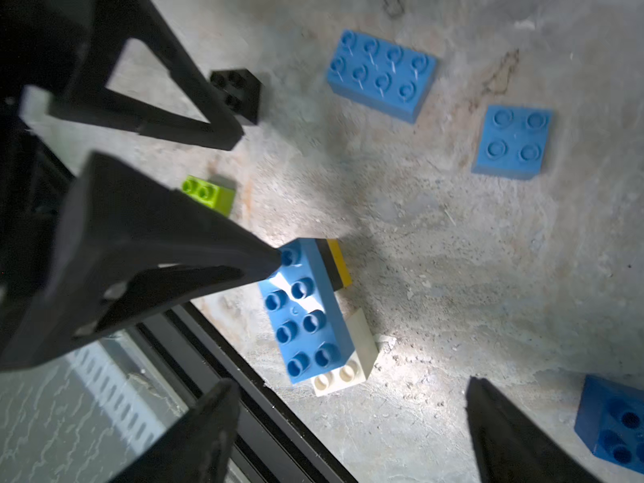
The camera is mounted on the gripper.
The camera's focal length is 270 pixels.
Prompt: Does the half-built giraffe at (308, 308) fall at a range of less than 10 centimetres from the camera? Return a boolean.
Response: false

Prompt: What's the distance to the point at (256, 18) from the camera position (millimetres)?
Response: It's roughly 207 millimetres from the lens.

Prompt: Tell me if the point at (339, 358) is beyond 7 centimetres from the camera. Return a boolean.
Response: true

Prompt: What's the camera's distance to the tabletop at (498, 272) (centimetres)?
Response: I'd say 15.5 centimetres.

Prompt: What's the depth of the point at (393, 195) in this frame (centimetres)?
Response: Depth: 17.5 centimetres.

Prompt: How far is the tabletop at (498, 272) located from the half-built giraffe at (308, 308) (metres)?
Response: I'd say 0.114 metres.

